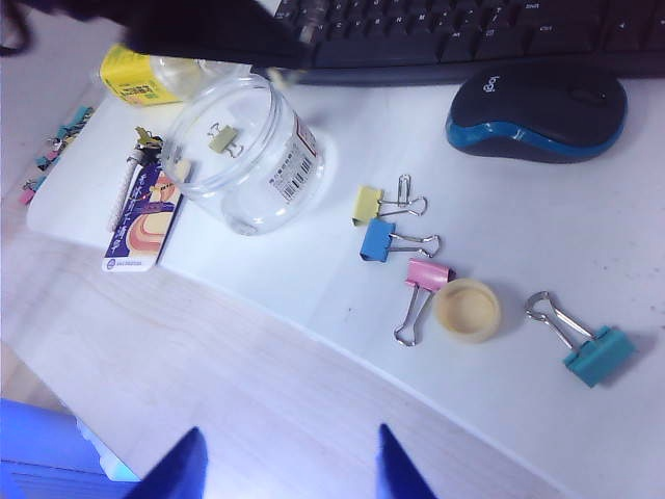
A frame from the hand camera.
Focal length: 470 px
> If a level laser beam moves downward across the image from its top, which of the blue clip at [379, 234] or the mouse does it cross first?
A) the blue clip B) the mouse
B
> Would cropping away the left half of this picture keep the mouse in view?
A) no B) yes
B
> Between the pink clip at [428, 276] and the mouse, which would min() with key set to pixel x return, the pink clip at [428, 276] or the mouse?
A) the mouse B) the pink clip
B
> Suppose you tipped the photo onto its side so its top edge faced right. Which of the blue clip at [379, 234] or the mouse would sit nearer the right edge?
A) the mouse B) the blue clip
A
